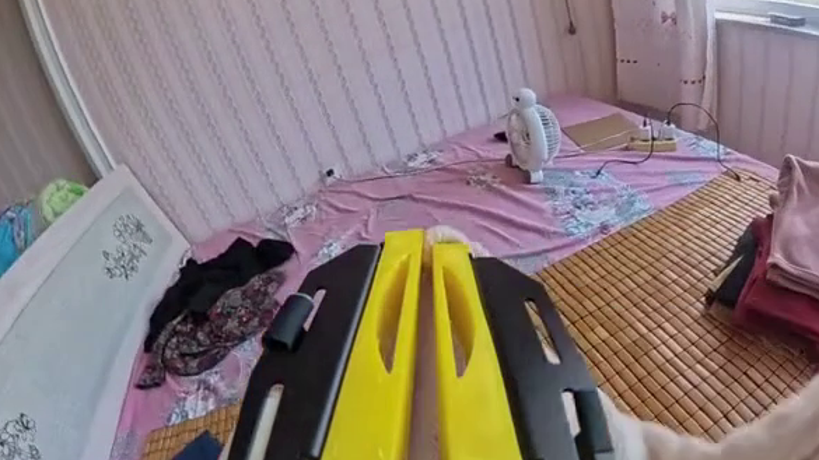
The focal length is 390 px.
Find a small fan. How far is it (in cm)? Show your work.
Position in the image: (535, 133)
Opposite edges: (533, 92), (533, 183)
Span in the image = 183 − 92 = 91 px
Physical span ≈ 36.1 cm
Distance from the camera = focal length × physical span / span in the image = 390 × 36.1 / 91 = 154.7 cm
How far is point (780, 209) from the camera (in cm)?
76.4
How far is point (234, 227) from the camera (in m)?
2.076
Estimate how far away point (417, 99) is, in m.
2.130
